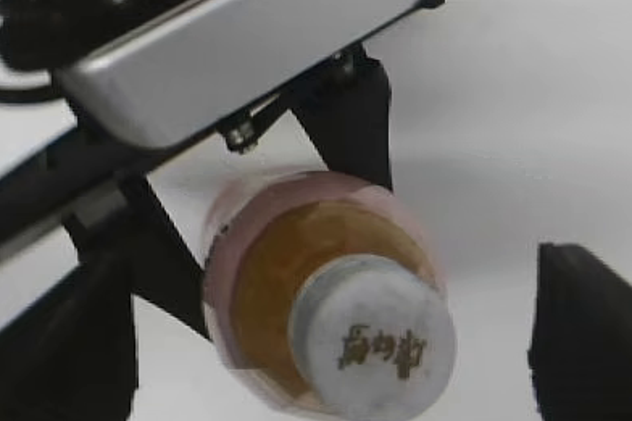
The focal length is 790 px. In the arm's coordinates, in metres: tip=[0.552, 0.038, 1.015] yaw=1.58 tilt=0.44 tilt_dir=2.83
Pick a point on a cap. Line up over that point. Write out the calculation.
Cap: pixel (370, 347)
Where the gripper would land: (310, 267)
Gap right in the image ≈ 0.010 m
Gap up in the image ≈ -0.014 m
Image right, in the arm's axes = (cos(yaw), sin(yaw)) = (cos(1.58), sin(1.58)) = (-0.009, 1.000)
Image up, in the arm's axes = (-sin(yaw), cos(yaw)) = (-1.000, -0.009)
Move = gap right × image right + gap up × image up = 0.010 × (-0.009, 1.000) + (-0.014) × (-1.000, -0.009) = (0.014, 0.010) m
Goal = tip + move = (0.552, 0.038) + (0.014, 0.010) = (0.566, 0.048) m
Length of the move = √(0.014² + 0.010²) = 0.017 m
Lined up before moving (within 0.02 m)? 0.017 < 0.02, so yes
